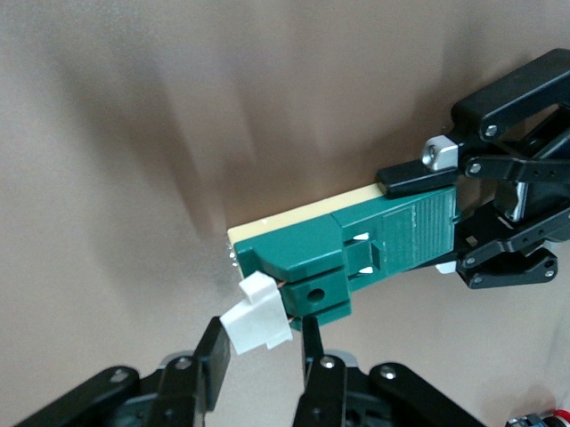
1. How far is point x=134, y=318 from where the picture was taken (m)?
About 0.192 m from the camera.
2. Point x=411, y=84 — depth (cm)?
Its depth is about 17.8 cm.
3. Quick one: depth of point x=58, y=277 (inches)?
About 6.7 in from the camera.
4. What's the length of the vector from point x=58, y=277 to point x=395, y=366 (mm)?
Just about 162 mm.
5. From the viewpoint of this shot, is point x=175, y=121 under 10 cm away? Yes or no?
No
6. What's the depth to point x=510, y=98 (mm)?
It's about 158 mm away.
